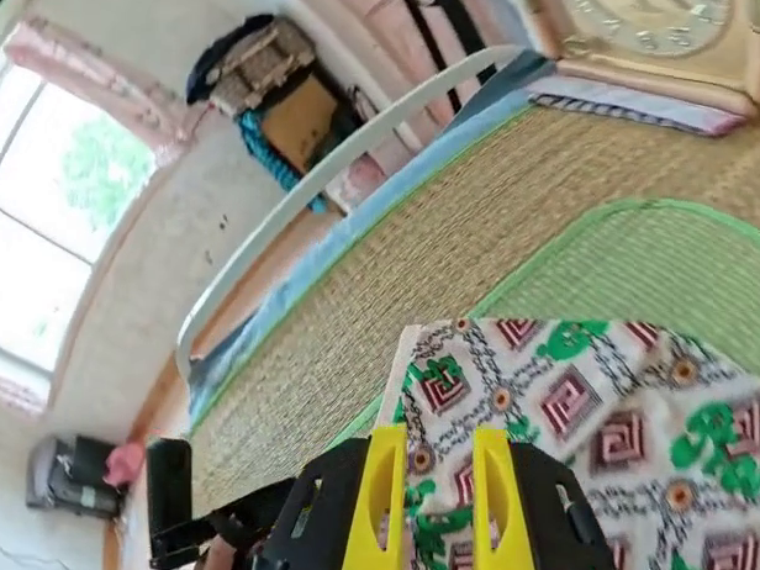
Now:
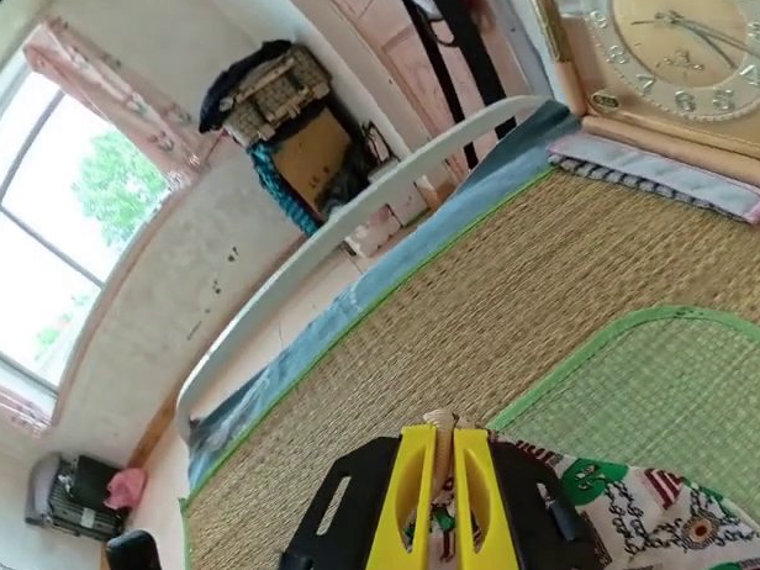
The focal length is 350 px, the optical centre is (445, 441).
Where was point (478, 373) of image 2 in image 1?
[467, 267]
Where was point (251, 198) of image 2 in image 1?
[239, 166]
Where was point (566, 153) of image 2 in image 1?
[543, 91]
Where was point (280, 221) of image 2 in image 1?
[269, 186]
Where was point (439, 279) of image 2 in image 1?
[430, 200]
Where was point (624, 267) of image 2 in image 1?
[598, 173]
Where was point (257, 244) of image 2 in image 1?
[246, 211]
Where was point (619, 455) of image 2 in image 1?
[600, 314]
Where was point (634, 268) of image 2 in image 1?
[607, 173]
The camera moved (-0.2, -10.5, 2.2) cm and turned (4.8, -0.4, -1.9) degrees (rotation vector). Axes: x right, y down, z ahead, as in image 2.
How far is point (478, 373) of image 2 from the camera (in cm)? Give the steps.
Same point in image 1: (467, 267)
Lens distortion: too large to triangulate
Depth by eye ≈ 41.5 cm
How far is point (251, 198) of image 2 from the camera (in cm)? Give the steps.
Same point in image 1: (239, 166)
Lens distortion: too large to triangulate
Depth by eye ≈ 181.2 cm
